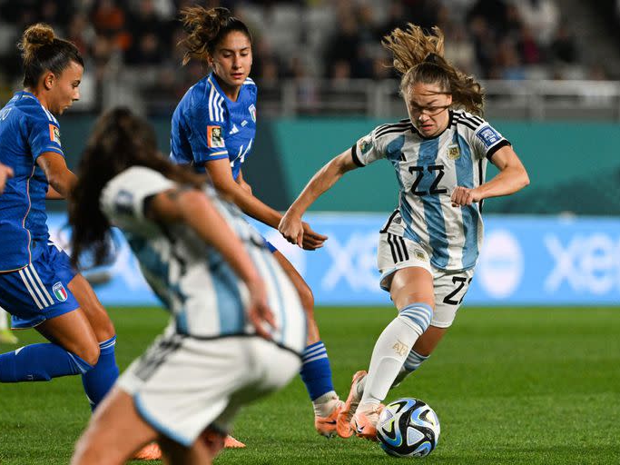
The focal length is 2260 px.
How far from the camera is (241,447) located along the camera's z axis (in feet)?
39.2

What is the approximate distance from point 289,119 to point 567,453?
914 inches

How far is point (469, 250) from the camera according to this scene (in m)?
12.7

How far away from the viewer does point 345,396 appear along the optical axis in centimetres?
1616

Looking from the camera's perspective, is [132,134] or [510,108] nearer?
[132,134]

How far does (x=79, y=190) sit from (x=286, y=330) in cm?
87

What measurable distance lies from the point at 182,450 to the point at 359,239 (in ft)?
75.1

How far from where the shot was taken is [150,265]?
7.28m

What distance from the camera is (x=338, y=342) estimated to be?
2286 cm

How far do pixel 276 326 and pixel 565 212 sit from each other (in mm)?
29309

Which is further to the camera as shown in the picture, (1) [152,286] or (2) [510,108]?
(2) [510,108]

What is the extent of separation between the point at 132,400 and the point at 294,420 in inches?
288

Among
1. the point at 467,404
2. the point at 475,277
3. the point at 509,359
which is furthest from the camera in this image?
the point at 475,277

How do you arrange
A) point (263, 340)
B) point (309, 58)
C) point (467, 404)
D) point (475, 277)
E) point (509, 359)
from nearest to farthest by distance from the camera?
point (263, 340) < point (467, 404) < point (509, 359) < point (475, 277) < point (309, 58)

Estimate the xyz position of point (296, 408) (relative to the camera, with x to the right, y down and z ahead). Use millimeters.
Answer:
(-92, 1182, 15235)

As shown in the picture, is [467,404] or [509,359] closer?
[467,404]

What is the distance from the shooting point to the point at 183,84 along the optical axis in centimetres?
3329

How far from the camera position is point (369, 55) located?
36683 mm

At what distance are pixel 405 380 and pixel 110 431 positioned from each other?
11.4 metres

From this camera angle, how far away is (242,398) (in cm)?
740

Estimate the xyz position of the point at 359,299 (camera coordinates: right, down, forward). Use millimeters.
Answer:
(669, 910, 30872)

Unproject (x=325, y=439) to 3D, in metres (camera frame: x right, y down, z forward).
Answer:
(0.09, 1.15, 12.65)

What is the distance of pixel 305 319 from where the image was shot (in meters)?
7.48
